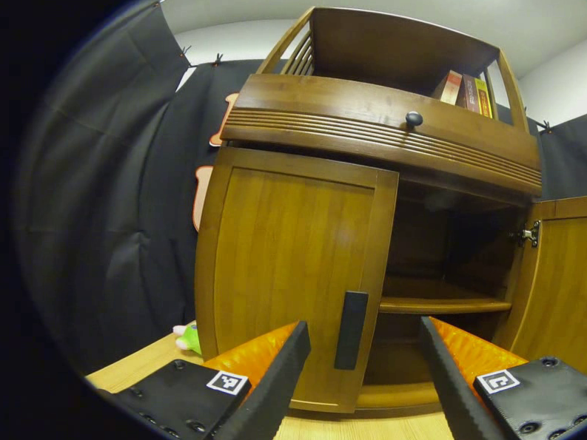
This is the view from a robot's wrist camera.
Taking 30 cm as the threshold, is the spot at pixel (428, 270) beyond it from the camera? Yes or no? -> yes
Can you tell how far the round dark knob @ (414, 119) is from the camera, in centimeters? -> about 27.4 cm
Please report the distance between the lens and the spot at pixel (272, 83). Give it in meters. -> about 0.341 m
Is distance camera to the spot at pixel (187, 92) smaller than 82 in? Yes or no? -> yes
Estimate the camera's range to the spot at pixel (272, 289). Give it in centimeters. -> about 32.3 cm
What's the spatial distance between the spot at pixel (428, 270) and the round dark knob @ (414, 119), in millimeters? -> about 503 mm
